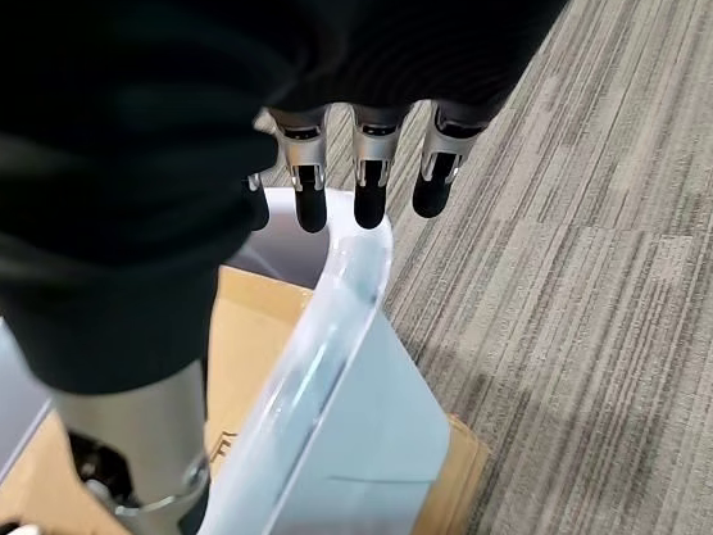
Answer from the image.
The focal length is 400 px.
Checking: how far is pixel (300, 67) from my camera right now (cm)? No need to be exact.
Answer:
6 centimetres
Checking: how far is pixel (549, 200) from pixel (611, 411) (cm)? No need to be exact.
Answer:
36 centimetres
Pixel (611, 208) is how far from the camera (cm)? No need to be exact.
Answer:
65 centimetres
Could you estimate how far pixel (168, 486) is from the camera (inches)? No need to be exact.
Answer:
3 inches
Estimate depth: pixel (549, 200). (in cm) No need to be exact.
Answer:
71 centimetres
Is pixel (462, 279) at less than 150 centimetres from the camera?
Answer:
yep
